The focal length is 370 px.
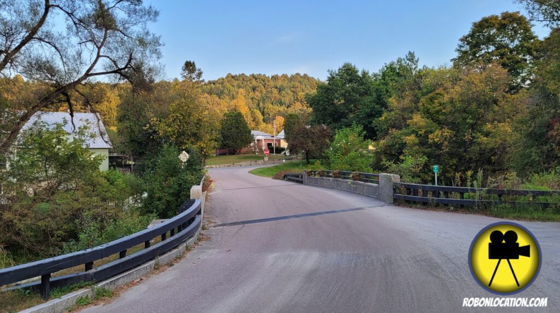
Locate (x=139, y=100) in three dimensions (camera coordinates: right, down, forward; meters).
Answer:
(-8.12, -3.20, 21.11)

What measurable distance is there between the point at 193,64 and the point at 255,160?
928 inches

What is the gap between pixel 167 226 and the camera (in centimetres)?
704

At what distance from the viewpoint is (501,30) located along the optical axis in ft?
112

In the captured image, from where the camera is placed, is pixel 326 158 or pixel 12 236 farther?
pixel 326 158

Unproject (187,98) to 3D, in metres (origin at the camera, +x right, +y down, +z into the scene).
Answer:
(-8.36, -5.25, 33.03)

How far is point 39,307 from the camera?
432 cm

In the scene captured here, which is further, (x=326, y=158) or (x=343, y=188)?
(x=326, y=158)

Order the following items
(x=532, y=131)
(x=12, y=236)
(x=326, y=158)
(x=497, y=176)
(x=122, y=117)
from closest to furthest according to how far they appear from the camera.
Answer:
(x=12, y=236)
(x=532, y=131)
(x=497, y=176)
(x=122, y=117)
(x=326, y=158)

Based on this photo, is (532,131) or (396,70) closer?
(532,131)

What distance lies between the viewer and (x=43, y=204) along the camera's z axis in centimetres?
1502

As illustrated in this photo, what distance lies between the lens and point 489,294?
487 cm

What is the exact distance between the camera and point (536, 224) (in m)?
9.80

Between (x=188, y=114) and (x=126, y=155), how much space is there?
1242cm

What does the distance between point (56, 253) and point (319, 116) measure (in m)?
51.2

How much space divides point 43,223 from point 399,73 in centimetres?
4558

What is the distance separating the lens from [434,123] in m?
22.4

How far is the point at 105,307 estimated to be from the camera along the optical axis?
4754 millimetres

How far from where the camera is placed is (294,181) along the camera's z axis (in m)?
32.0

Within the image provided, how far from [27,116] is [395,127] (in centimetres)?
2624

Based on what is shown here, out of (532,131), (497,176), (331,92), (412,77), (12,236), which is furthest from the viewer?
(331,92)

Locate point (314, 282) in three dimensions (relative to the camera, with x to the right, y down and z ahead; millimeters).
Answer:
(528, 1909, 5570)

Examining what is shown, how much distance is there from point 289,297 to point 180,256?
3297 millimetres
